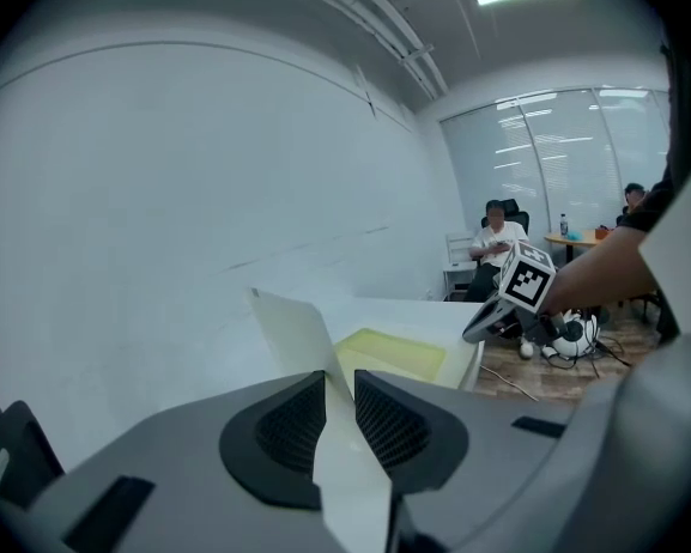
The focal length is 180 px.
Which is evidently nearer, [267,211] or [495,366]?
[267,211]

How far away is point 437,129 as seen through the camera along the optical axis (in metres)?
1.928

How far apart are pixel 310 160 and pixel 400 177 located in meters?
0.960

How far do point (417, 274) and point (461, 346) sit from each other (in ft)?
4.250

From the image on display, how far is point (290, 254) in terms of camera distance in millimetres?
685

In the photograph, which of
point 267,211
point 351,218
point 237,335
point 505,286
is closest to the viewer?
point 505,286

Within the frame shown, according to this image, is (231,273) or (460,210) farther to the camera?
(460,210)

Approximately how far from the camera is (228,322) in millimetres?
508

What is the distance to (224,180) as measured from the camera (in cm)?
50.7

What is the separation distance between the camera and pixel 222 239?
0.508 m

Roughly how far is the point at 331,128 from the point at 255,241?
812 millimetres

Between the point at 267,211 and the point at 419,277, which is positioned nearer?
the point at 267,211

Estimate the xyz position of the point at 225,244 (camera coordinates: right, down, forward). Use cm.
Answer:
(-38.5, -10.5, 51.6)

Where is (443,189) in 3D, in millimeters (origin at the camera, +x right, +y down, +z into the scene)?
(1341, -1195, 2186)

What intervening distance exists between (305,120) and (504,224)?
1.921 meters

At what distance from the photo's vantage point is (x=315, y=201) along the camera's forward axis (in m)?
0.784

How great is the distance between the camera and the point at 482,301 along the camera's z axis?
126.9cm

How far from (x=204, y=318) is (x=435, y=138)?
3038 mm

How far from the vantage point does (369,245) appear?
1.046 metres

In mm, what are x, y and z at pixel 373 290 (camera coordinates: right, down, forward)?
(162, 81, 1054)

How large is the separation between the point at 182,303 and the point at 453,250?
279.0 cm

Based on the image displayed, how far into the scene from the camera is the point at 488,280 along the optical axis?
4.293ft

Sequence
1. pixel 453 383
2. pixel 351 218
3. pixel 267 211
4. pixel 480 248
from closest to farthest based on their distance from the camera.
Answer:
pixel 453 383 → pixel 267 211 → pixel 351 218 → pixel 480 248
